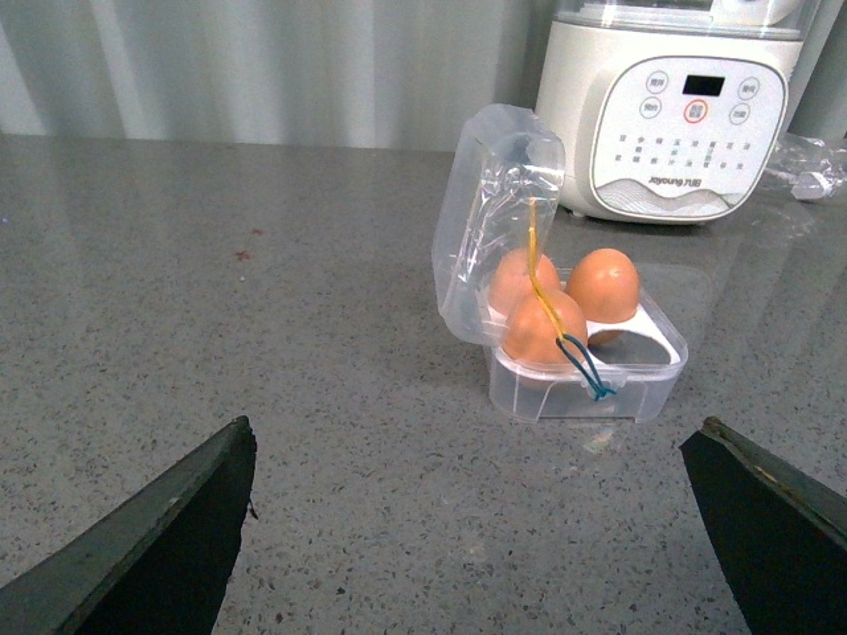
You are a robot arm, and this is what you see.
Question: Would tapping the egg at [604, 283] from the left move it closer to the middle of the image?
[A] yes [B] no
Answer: [B]

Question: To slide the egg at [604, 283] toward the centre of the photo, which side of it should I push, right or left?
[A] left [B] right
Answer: [B]

